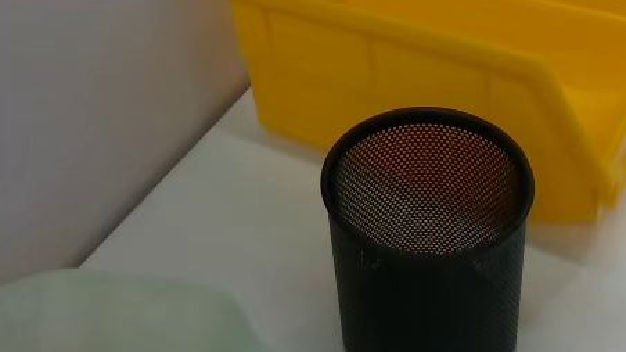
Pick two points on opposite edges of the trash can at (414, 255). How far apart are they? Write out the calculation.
Actual size ≈ 7.3 cm
Edge pixels: (334, 255), (522, 255)
Size in the image = 522 - 334 = 188 px
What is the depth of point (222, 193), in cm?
48.5
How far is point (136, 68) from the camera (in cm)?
46.4
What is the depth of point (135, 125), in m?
0.475
